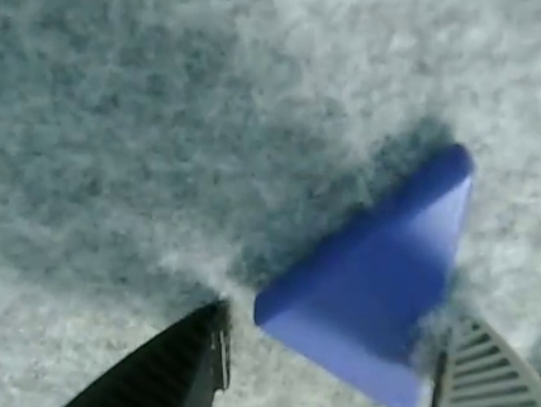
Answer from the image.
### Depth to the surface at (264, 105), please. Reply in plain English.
Approximately 111mm.

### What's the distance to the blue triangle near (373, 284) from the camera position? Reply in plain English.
Looks like 122mm.

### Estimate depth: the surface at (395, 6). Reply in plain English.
103mm, roughly.

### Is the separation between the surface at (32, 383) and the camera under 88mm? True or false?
false

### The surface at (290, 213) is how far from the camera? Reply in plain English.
124mm from the camera.

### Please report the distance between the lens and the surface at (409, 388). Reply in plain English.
Its depth is about 140mm.

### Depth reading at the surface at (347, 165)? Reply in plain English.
I'd say 118mm.

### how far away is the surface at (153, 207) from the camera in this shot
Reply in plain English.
Somewhere near 121mm.

